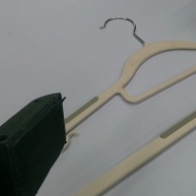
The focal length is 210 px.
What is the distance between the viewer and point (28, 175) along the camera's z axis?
7.4cm

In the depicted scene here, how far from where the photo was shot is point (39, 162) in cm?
7.9

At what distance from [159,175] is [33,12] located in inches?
11.63

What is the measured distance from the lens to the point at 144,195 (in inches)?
6.65

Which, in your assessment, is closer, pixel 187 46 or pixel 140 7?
pixel 187 46

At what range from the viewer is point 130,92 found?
0.24 metres

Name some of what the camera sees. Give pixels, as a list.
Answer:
- hanger (162,65)

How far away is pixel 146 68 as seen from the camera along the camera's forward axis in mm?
257

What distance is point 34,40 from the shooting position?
0.30m

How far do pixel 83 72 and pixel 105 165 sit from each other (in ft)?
0.38

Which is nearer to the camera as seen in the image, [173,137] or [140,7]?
[173,137]

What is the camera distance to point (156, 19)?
325 millimetres

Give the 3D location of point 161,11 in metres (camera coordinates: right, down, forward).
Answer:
(0.105, -0.145, 0.339)

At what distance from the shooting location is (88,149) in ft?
0.65

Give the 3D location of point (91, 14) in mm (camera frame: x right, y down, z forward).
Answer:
(-10, -131, 336)

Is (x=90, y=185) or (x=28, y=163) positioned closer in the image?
(x=28, y=163)

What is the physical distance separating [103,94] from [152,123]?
60 mm

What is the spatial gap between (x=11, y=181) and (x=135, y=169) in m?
0.13
